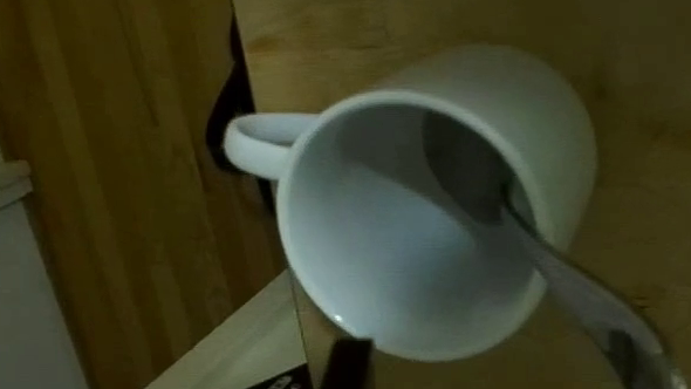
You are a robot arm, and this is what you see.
Between pixel (424,84) and pixel (42,88), the nearer to the camera turns out to be pixel (424,84).
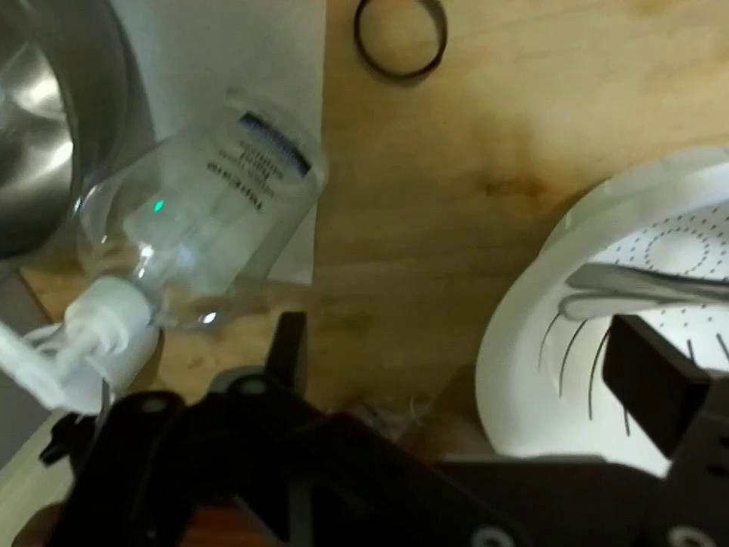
Between pixel (553,444) and pixel (619,474), the nearer to the camera turns out to be pixel (619,474).
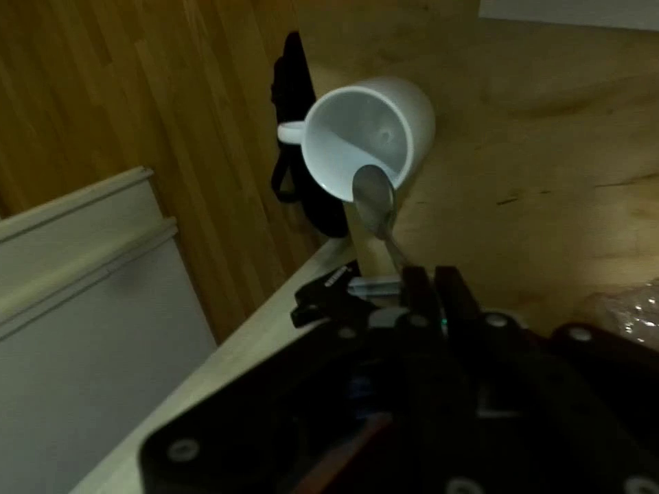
Between pixel (151,60) and pixel (579,88), the nearer to the camera turns out to be pixel (579,88).
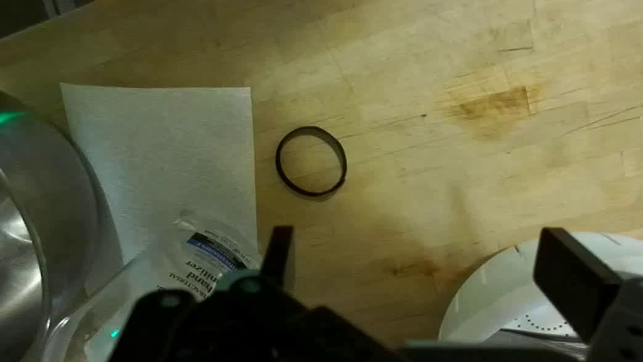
Between pixel (549,85) and pixel (575,260), the nearer to the camera turns out to be pixel (575,260).
